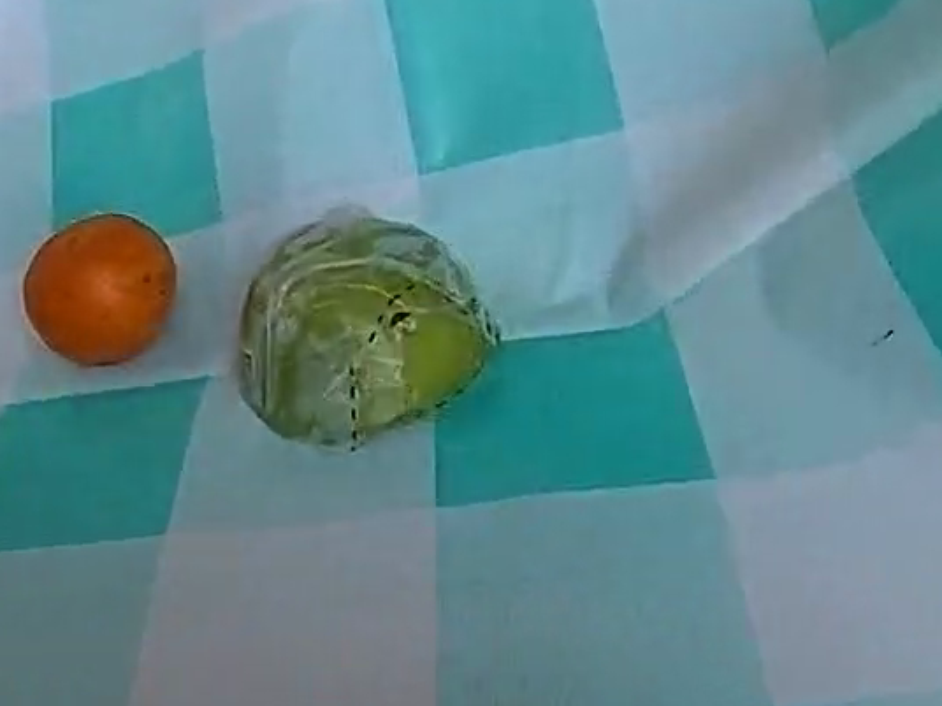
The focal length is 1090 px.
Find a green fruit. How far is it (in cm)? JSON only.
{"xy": [364, 352], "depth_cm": 22.7}
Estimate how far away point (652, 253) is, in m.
0.255
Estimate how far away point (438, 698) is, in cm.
18.3
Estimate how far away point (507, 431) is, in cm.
23.2
